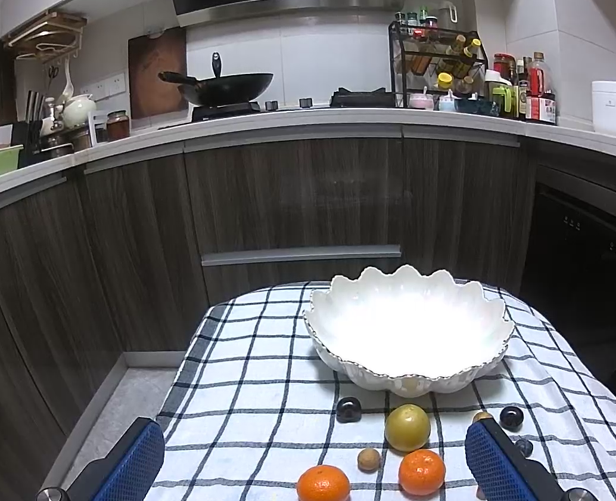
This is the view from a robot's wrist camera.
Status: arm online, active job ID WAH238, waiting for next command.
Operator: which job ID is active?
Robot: WAH238
Operator: what is distance of the spice rack seen at x=438, y=66 to the camera
Measure in inches. Number only.
Robot: 47.7
Operator: Relative to the surface at x=179, y=451, how far back does the floor seen at x=111, y=406 sit (inches)? Number only.
Robot: 27.3
Operator: depth from camera for the yellow-green fruit seen at x=407, y=427
Measure in inches. Number only.
Robot: 12.3
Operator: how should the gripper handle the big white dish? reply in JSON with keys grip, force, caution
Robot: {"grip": "pinch the rim wall", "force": "gentle but secure", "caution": "may be breakable, avoid knocking the wavy edge"}
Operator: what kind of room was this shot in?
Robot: a kitchen
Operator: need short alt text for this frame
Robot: Robot gripper facing a kitchen table
Operator: What's the z-distance of the white scalloped bowl seen at x=408, y=334 from the camera (inches)? Number only.
Robot: 20.4
